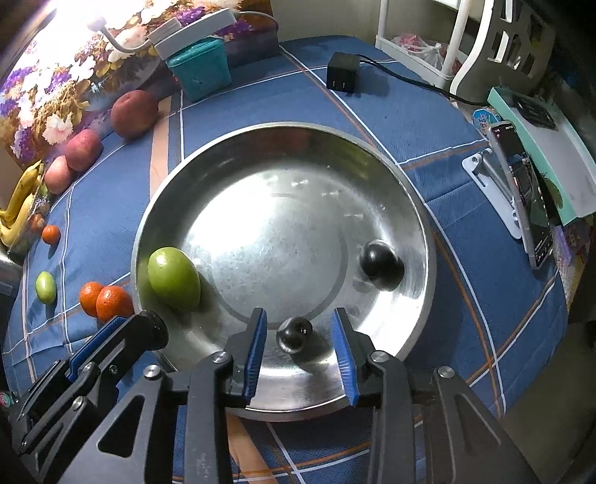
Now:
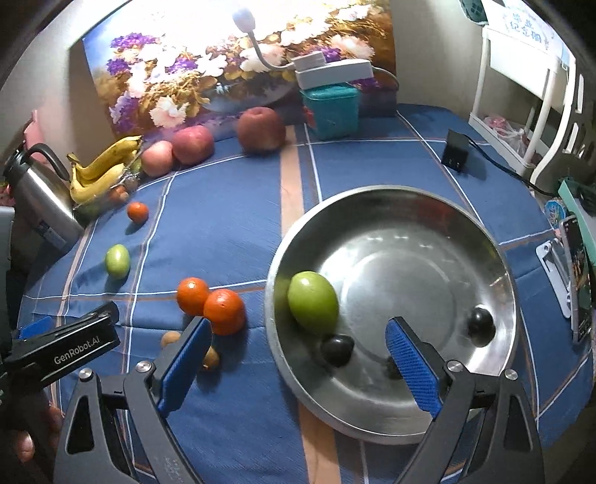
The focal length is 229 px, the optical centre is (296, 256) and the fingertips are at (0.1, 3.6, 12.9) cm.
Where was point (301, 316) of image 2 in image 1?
[162, 295]
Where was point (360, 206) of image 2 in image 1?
[215, 161]
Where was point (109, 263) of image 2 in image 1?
[39, 292]
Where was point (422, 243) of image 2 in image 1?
[294, 180]
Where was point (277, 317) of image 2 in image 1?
[146, 301]
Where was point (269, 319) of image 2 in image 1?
[137, 306]
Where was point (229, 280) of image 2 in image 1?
[118, 274]
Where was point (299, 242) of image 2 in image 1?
[155, 220]
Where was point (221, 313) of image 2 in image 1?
[106, 310]
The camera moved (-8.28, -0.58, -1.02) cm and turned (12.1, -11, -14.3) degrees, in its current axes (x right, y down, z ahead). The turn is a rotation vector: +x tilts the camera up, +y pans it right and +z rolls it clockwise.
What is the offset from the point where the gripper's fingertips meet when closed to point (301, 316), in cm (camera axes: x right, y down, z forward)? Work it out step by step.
In image 1: (162, 295)
Lens distortion: too large to triangulate
Estimated depth ≈ 16.8 cm
Right of the camera = (x − centre x) × depth ÷ focal length = (301 − 296) × 16.8 ÷ 229 = 0.4 cm
Down from the camera = (y − centre y) × depth ÷ focal length = (316 − 256) × 16.8 ÷ 229 = 4.4 cm
Offset = (right, down, depth) − fingertips = (0.4, 4.4, 16.8) − (0.1, 3.6, 12.9) = (0.3, 0.8, 3.9) cm
Would closing now pinch that exact spot? no
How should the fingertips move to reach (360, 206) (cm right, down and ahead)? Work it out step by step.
In image 1: (215, 161)
Lens distortion: too large to triangulate
Estimated depth ≈ 22.4 cm
Right of the camera ≈ 6.5 cm
Down from the camera ≈ -5.1 cm
Offset = (right, down, depth) − fingertips = (6.5, -5.1, 22.4) − (0.1, 3.6, 12.9) = (6.4, -8.7, 9.5) cm
Would closing now pinch that exact spot? no
